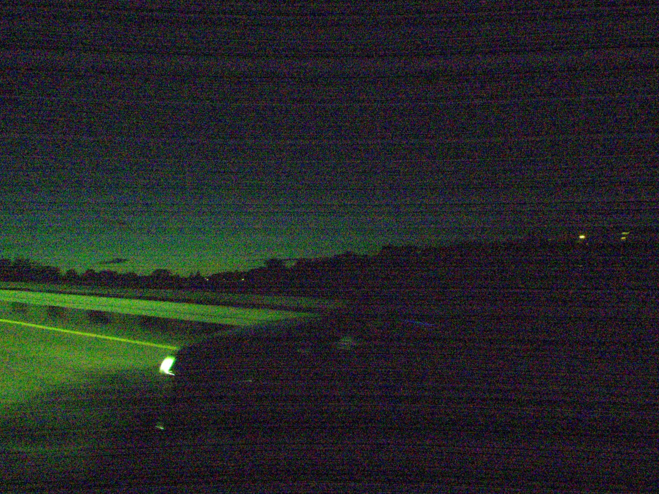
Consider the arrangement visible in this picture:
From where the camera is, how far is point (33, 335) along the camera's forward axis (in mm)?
7707

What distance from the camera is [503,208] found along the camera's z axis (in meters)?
5.33

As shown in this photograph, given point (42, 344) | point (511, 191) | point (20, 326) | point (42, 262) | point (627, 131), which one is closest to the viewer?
point (627, 131)

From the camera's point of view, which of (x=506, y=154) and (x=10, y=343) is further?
(x=10, y=343)

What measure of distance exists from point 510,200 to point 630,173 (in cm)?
373

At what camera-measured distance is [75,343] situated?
7074 mm

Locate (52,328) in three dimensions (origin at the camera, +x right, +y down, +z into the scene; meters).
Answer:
(-6.09, 1.72, 8.60)

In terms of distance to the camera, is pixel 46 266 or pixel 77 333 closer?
pixel 77 333

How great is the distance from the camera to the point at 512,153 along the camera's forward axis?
547 cm

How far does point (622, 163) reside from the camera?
1936mm

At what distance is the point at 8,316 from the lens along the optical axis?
10204 millimetres

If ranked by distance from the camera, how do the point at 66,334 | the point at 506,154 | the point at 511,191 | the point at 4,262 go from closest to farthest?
the point at 506,154, the point at 511,191, the point at 66,334, the point at 4,262

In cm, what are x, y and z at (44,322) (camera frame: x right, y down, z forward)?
(-673, 173, 924)

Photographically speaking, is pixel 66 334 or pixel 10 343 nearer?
pixel 10 343

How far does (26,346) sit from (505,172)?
26.7ft

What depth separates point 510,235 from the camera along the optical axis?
5302 millimetres

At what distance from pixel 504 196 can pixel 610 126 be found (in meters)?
3.52

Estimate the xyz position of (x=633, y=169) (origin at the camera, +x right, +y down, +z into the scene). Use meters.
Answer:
(1.31, -0.32, 1.81)

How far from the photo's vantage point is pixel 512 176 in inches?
214

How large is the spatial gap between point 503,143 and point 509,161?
9.9 inches

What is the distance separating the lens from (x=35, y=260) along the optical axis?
220ft

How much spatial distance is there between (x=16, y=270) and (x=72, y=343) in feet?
235

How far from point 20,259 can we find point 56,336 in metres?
73.9
